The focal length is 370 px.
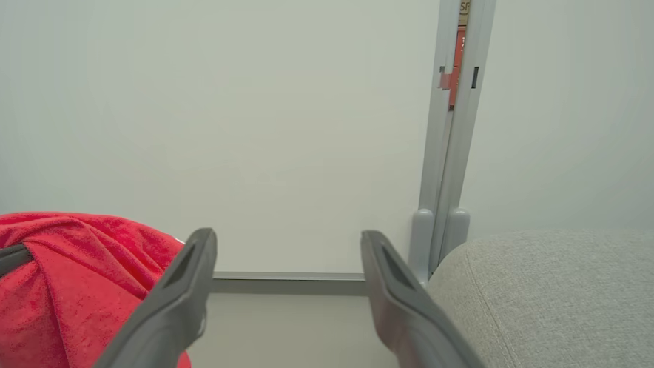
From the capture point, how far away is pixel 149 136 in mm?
676

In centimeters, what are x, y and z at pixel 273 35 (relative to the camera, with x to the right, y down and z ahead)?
(-9.0, -24.7, 61.8)

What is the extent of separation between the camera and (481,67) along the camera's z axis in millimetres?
644

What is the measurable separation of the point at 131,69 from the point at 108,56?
0.046 meters

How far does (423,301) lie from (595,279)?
0.354m

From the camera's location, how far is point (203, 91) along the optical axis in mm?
647

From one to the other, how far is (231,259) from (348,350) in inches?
12.28

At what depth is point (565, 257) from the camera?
0.389m

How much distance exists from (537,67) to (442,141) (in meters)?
0.182

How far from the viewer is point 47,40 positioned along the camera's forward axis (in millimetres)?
603

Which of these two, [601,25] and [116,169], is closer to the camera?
[601,25]

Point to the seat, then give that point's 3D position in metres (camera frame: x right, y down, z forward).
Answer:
(601,330), at (0.212, 0.114, 0.296)

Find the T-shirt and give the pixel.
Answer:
(83, 292)

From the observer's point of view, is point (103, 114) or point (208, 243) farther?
point (103, 114)

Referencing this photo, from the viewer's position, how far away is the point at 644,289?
1.090 feet

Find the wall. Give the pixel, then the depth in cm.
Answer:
(283,93), 65.3 cm

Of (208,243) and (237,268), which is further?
(237,268)

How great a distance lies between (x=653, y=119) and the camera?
26.56 inches

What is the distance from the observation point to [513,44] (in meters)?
0.631

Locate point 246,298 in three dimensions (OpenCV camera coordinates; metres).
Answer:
(-0.188, 0.272, 0.827)
